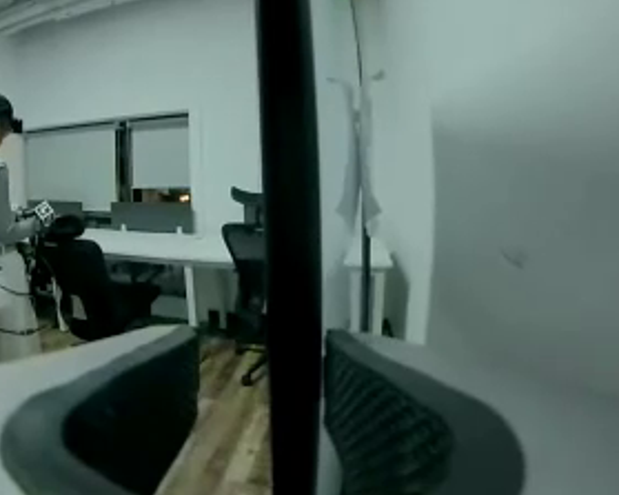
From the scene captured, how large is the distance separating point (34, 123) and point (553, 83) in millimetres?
3811

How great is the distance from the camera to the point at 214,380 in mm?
2115

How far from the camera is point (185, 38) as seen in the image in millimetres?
2239

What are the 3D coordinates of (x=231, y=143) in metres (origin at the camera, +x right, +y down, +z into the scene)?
(-0.593, -0.794, 2.442)

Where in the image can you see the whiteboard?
(285, 45)

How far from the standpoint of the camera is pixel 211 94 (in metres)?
2.353

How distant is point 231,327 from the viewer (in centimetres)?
277.0

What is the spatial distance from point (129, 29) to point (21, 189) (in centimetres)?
199.5

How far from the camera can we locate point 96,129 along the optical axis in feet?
8.328

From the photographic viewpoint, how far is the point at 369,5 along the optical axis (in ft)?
6.483

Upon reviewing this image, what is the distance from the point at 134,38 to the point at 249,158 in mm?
1515

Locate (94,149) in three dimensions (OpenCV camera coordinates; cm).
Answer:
(-196.8, -83.2, 258.9)

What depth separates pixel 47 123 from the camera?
2.473 m

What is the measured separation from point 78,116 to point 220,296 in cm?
209.1

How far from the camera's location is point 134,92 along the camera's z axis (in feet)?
7.787
